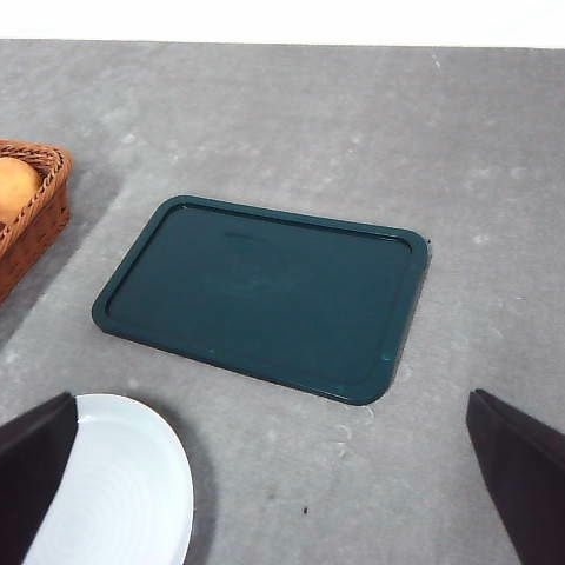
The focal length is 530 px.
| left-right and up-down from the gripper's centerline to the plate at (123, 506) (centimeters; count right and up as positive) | (-10.2, -20.2) |
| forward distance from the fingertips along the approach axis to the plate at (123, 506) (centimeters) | 17.8 |
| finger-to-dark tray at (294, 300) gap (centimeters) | 31.1 |
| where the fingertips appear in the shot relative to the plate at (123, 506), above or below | above |
